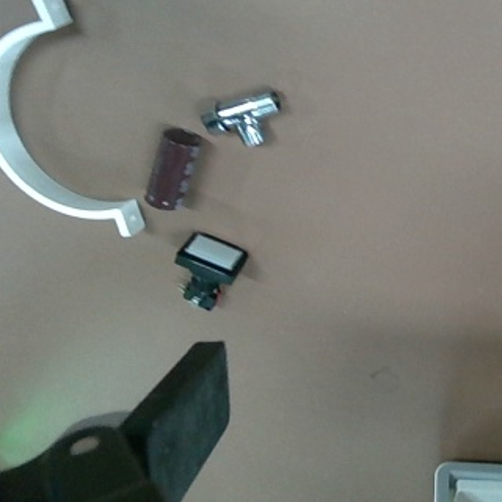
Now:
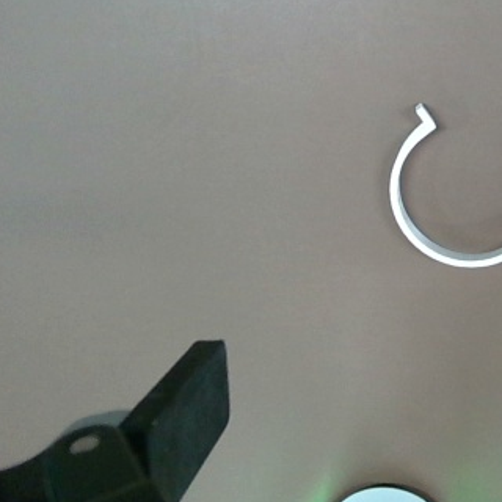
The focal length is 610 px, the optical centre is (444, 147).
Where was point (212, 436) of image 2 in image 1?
on the gripper
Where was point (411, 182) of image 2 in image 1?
[26, 79]
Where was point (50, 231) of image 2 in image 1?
out of view
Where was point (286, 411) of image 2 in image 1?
out of view
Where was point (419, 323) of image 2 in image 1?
out of view
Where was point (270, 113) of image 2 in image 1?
out of view
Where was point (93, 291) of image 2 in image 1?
out of view
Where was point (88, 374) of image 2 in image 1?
out of view
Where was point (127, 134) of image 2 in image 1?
out of view
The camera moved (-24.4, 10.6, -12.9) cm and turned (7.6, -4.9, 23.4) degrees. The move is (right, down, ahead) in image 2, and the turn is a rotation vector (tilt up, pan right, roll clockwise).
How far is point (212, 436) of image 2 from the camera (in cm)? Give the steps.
Match in image 1: it moves with the camera, so can't triangulate
Estimated depth ≈ 14.2 cm
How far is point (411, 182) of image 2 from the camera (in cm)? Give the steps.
Match in image 1: (26, 79)
Lens distortion: small
Without the rotation = (26, 79) rotated by (-7.6, 4.9, -23.4) degrees = (116, 314)
Disparity in x = 116 − 411 = -295 px
Pixels from centre = 116 − 444 = -328 px
Depth = (focal length × move right − pixels from centre × move ahead) ÷ disparity = (610 × (-24.4) − (-328) × (-12.9)) ÷ (-295) = (-14884 − 4231.2) ÷ (-295) = -19115.2 ÷ (-295) = 64.8 cm
